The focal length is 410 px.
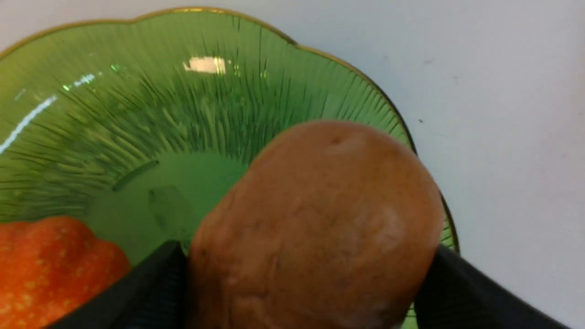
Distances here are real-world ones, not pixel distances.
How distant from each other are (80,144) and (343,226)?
0.184 m

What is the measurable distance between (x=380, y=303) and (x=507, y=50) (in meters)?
0.312

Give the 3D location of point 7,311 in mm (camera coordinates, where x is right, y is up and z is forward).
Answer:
(-92, -45, 131)

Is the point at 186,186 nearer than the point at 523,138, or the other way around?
the point at 186,186

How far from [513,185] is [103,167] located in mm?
254

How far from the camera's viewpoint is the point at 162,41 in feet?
0.750

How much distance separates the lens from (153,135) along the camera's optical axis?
0.239 m

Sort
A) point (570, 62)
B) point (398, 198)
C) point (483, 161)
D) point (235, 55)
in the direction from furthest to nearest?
point (570, 62)
point (483, 161)
point (235, 55)
point (398, 198)

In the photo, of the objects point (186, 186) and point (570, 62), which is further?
point (570, 62)

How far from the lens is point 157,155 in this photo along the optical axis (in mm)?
237

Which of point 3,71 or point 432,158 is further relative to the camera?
point 432,158

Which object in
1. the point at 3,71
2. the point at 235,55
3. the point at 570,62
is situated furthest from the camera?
the point at 570,62

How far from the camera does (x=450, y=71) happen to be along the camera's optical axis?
31.3 cm

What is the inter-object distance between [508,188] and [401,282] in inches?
8.42

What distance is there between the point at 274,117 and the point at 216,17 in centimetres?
6.4

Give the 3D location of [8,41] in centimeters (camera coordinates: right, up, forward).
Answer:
(-18.2, 8.2, 26.4)

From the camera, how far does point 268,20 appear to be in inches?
12.17

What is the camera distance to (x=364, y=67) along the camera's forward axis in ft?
0.991

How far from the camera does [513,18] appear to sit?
0.354m

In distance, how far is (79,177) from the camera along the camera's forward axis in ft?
0.718

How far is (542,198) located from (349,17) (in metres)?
0.190

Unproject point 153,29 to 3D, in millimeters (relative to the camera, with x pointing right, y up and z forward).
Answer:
(-77, 76, 226)

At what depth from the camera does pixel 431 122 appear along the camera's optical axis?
0.947ft
